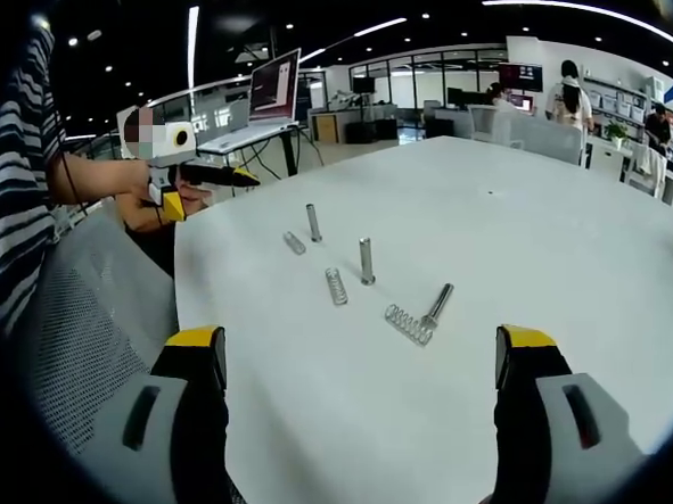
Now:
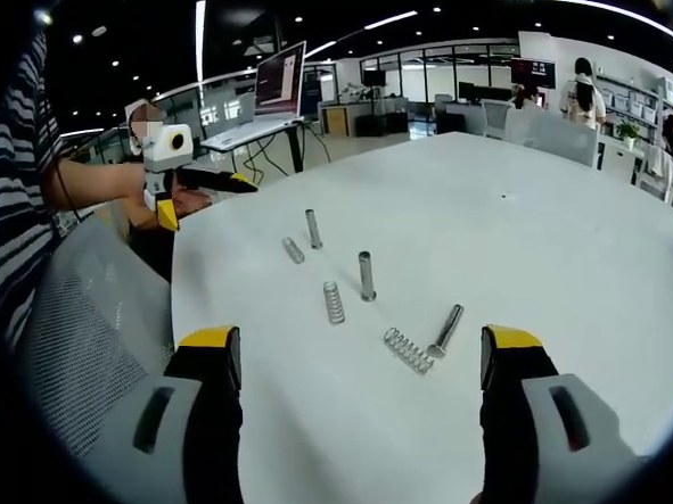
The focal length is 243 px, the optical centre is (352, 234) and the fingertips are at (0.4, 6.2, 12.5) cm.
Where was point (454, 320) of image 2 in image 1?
[445, 295]
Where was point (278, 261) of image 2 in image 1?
[280, 253]
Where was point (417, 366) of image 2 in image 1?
[418, 339]
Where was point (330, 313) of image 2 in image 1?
[334, 296]
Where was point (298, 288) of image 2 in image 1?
[300, 276]
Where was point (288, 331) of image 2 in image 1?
[293, 314]
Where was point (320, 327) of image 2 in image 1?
[323, 309]
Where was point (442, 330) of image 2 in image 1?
[435, 304]
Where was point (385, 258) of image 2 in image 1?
[381, 248]
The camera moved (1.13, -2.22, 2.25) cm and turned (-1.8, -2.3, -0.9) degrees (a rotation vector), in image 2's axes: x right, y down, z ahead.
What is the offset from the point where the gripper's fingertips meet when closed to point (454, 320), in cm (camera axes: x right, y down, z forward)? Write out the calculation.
Match in image 1: (445, 295)
Lens distortion: too large to triangulate
Estimated depth ≈ 21.0 cm
Right of the camera ≈ 10.0 cm
Down from the camera ≈ 8.4 cm
From the fingertips = (right, down, depth) - fingertips = (10.0, 8.4, 21.0) - (0.4, 6.2, 12.5) = (9.6, 2.2, 8.5) cm
Would closing now pinch that exact spot? no
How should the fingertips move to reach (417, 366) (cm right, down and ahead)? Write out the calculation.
Match in image 1: (418, 339)
Lens distortion: too large to triangulate
Estimated depth ≈ 17.9 cm
Right of the camera ≈ 5.6 cm
Down from the camera ≈ 11.3 cm
From the fingertips = (right, down, depth) - fingertips = (5.6, 11.3, 17.9) - (0.4, 6.2, 12.5) = (5.2, 5.1, 5.4) cm
Would closing now pinch that exact spot? no
